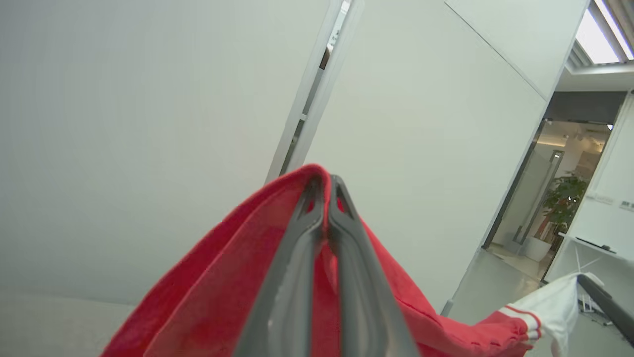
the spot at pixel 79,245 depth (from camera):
0.515 metres
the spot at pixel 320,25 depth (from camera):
0.606 metres
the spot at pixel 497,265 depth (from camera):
3.083 metres
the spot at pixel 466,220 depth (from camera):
1.027 metres
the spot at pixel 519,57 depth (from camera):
0.916 metres
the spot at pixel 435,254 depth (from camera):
0.997 metres
